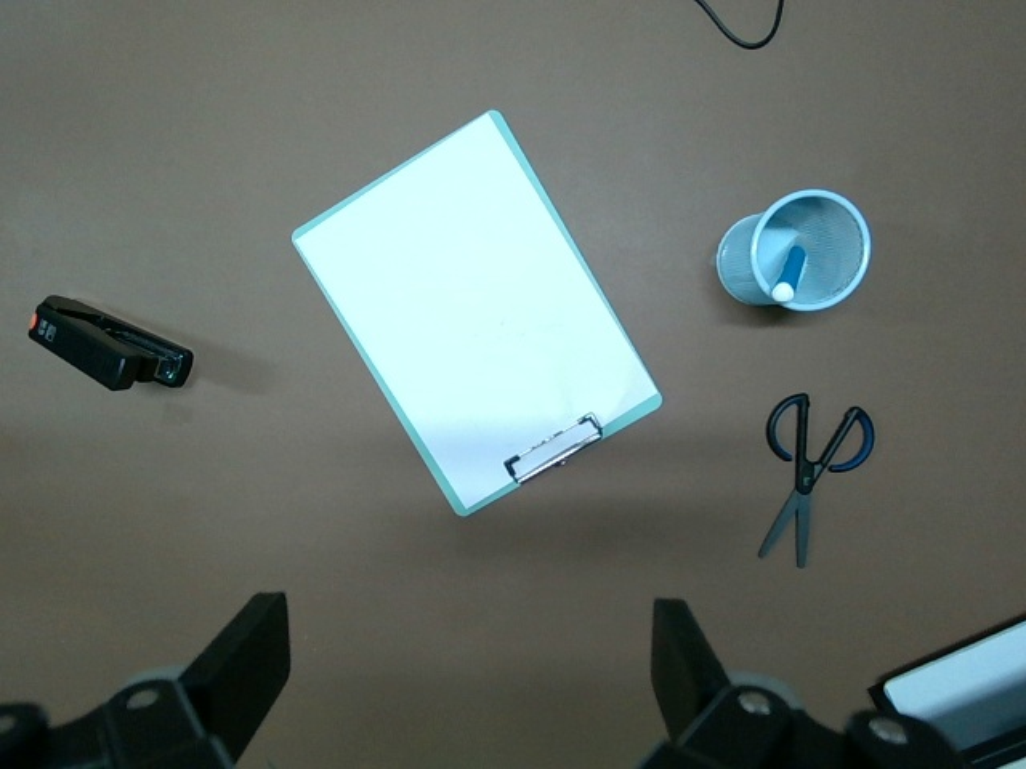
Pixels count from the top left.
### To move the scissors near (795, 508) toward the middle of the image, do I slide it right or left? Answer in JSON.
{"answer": "left"}

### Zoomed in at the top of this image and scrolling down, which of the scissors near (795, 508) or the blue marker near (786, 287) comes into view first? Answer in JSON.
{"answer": "the blue marker"}

